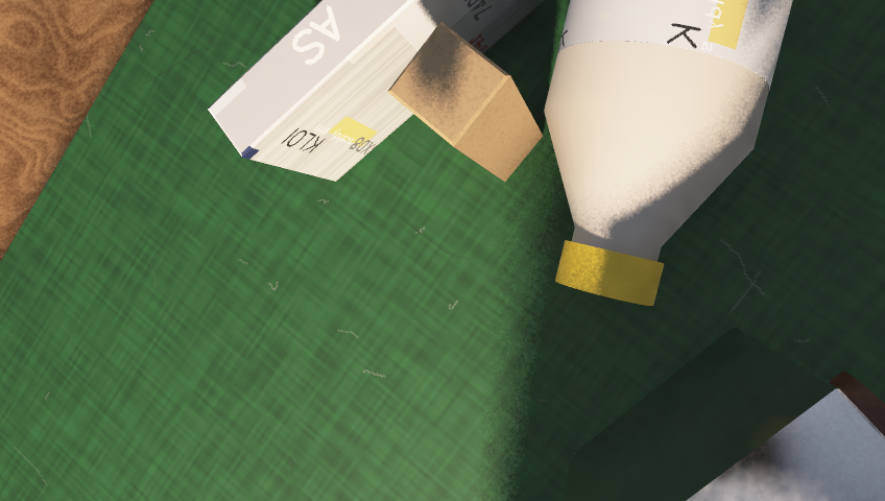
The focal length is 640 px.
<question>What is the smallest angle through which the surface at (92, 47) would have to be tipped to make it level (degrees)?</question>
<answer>90 deg</answer>
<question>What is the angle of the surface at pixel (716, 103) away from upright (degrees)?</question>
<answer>61 deg</answer>
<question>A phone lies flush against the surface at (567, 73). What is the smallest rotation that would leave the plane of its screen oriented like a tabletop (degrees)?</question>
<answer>53 deg</answer>
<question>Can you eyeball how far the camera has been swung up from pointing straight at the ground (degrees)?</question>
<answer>14 deg</answer>
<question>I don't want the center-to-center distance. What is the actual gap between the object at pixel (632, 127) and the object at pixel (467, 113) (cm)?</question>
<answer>0.3 cm</answer>
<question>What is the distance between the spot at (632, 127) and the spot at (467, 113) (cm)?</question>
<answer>4.6 cm</answer>
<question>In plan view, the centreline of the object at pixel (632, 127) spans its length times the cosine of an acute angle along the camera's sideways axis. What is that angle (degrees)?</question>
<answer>76 deg</answer>
